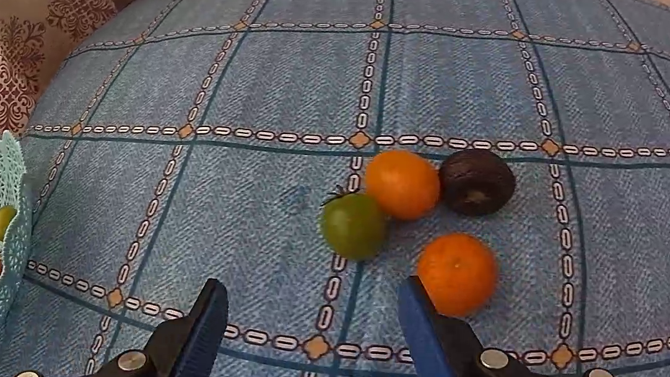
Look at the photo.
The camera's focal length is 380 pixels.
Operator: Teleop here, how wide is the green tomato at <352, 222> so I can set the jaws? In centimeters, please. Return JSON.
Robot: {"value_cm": 3.2}
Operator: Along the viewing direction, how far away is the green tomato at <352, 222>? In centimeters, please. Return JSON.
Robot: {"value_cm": 18.1}
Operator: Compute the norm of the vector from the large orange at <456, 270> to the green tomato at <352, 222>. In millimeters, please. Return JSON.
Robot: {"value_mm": 54}
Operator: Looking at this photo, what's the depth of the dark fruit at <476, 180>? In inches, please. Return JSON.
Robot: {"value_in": 7.1}
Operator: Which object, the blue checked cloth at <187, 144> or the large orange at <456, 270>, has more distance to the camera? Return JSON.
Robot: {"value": "blue checked cloth"}
